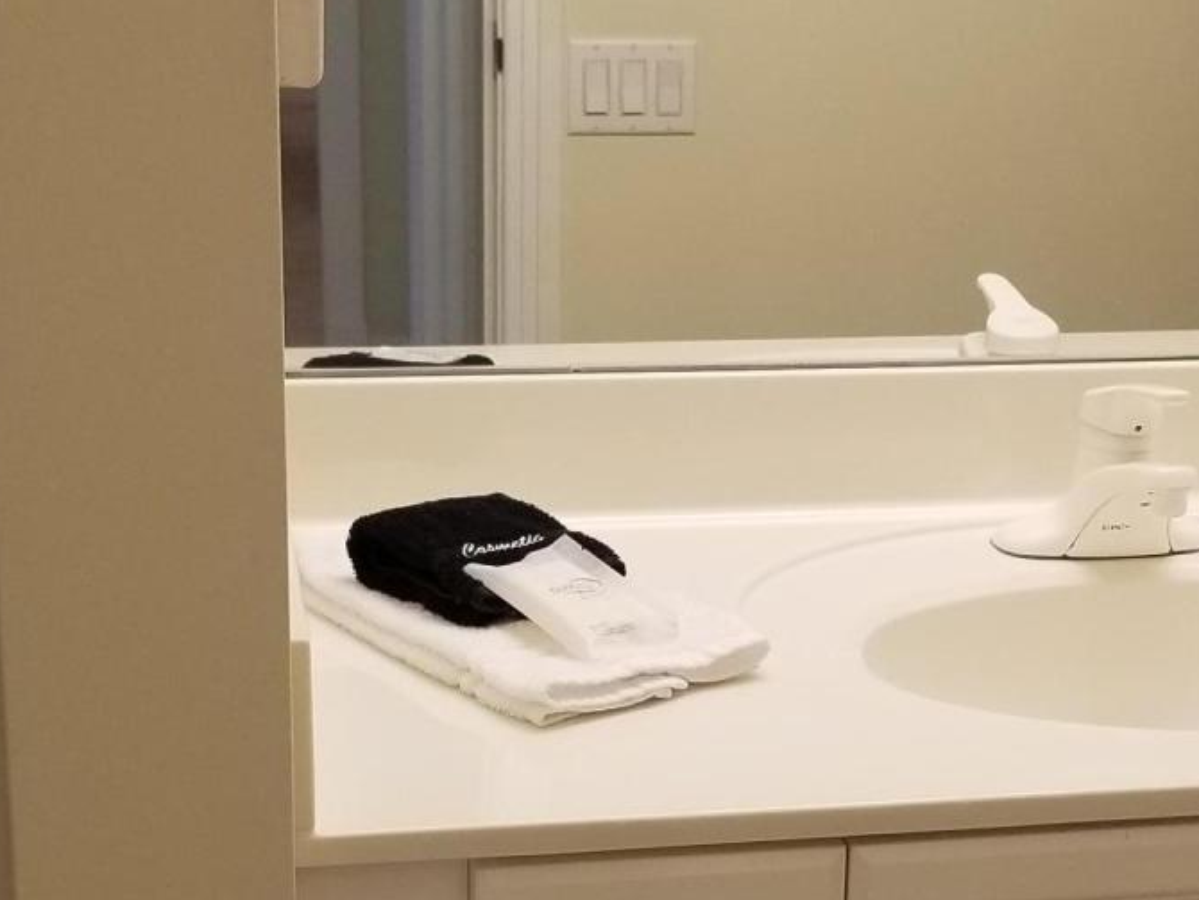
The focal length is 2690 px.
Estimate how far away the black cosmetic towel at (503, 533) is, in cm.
157.8
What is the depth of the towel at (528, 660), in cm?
156.5
